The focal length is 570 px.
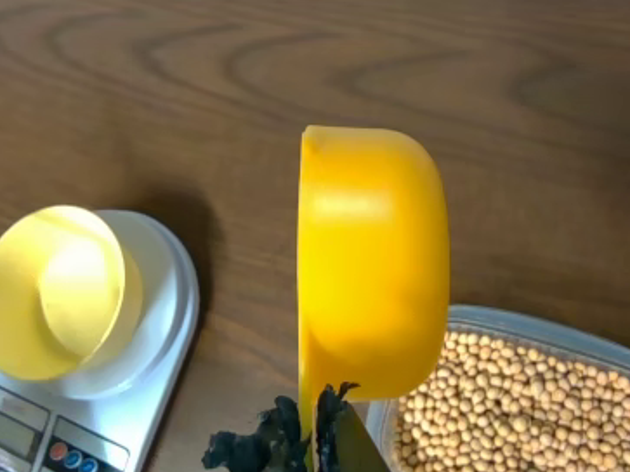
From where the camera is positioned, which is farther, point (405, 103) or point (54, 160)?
point (54, 160)

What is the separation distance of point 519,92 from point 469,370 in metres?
0.222

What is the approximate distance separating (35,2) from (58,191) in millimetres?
225

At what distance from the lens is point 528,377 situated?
1.039ft

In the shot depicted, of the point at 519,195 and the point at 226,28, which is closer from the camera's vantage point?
the point at 519,195

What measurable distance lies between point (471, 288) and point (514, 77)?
169 millimetres

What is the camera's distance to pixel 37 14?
56.6 centimetres

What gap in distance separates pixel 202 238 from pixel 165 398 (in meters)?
0.126

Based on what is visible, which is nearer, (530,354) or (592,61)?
(530,354)

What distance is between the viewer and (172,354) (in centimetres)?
39.9

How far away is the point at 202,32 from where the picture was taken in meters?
0.512

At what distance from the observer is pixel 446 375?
329 mm

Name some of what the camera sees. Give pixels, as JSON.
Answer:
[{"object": "bright yellow scoop", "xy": [372, 261]}]

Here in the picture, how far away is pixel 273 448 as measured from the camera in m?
0.076

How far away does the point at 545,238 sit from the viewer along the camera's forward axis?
0.392 metres

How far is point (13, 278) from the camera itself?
0.398 meters

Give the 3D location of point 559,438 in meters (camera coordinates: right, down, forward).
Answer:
(0.131, 0.108, 0.302)

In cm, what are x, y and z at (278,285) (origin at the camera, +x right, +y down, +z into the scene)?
(-2.8, 3.7, 42.3)
